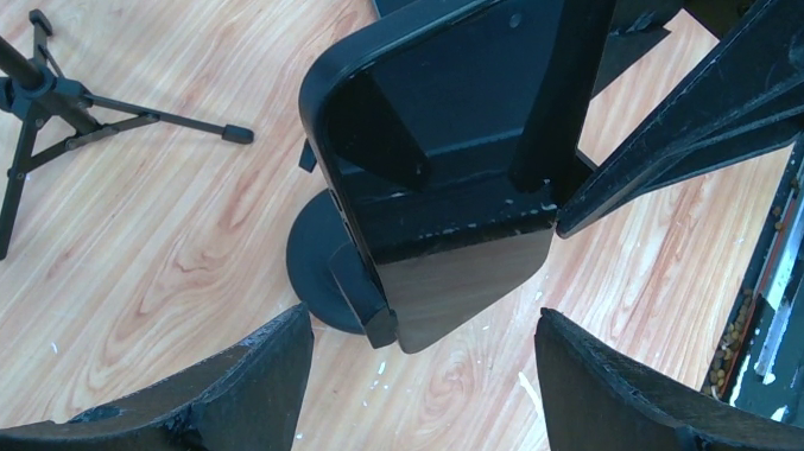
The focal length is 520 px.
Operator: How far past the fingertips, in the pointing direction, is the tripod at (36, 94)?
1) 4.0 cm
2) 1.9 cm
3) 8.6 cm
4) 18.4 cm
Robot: 4) 18.4 cm
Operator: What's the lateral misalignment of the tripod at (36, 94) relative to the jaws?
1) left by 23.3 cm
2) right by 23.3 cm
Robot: 1) left by 23.3 cm
